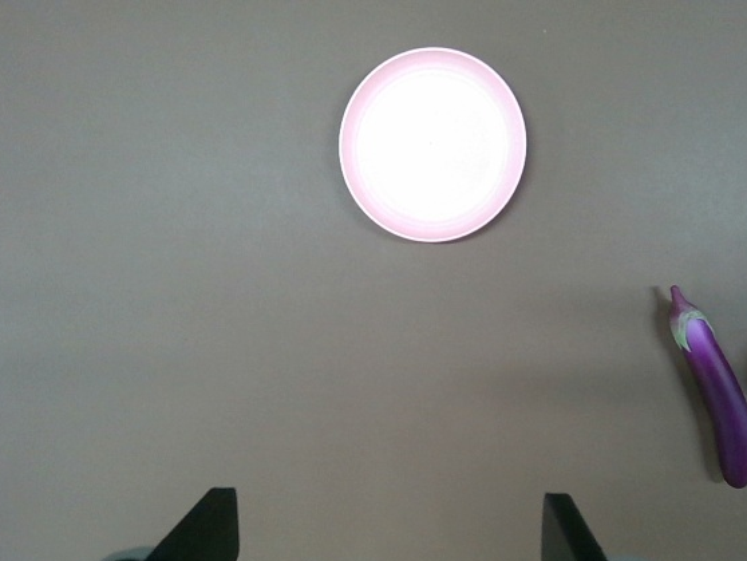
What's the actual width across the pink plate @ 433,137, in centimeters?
Maybe 19.5 cm.

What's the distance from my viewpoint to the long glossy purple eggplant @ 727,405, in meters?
It's 0.566 m away.

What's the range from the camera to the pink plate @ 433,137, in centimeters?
Roughly 55.9 cm from the viewpoint.

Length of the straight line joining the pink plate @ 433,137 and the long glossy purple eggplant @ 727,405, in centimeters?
roughly 43.5 cm

